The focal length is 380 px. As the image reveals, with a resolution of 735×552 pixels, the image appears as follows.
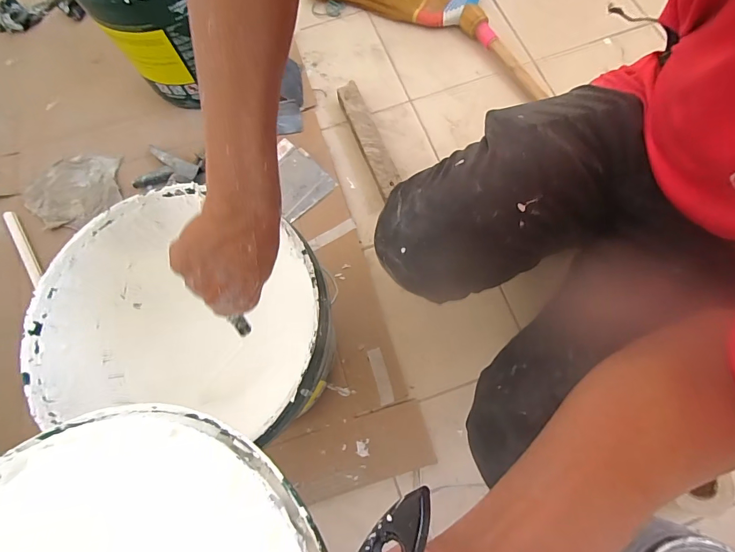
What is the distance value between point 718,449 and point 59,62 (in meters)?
1.435

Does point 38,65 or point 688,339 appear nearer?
point 688,339

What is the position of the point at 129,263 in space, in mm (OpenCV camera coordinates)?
(-311, -16, 496)

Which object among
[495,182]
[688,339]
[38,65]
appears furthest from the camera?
[38,65]

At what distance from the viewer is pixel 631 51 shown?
34.43 inches

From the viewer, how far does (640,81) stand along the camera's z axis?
1.444ft

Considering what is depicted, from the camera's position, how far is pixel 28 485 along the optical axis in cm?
22.6

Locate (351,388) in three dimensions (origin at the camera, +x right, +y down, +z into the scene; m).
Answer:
(-0.028, 0.199, 0.673)

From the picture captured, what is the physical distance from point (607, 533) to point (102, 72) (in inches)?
50.92

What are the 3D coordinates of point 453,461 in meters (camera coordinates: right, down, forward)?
(0.142, 0.308, 0.632)

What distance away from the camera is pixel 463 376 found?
0.668 meters

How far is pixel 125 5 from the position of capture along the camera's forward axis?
2.062 feet

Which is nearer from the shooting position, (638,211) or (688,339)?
(688,339)

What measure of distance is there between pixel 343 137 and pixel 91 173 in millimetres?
564

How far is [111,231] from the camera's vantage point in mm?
445

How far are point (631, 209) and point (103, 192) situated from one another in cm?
94.9

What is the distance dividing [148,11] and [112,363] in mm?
591

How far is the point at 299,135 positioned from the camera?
841 mm

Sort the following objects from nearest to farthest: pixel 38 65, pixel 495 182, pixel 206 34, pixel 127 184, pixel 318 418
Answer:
pixel 206 34, pixel 495 182, pixel 318 418, pixel 127 184, pixel 38 65

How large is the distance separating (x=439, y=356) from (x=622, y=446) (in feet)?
1.529

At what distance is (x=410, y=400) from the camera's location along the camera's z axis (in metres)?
0.667

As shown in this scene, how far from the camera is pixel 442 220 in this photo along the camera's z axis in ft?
1.087

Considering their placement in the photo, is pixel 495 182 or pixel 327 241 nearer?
pixel 495 182
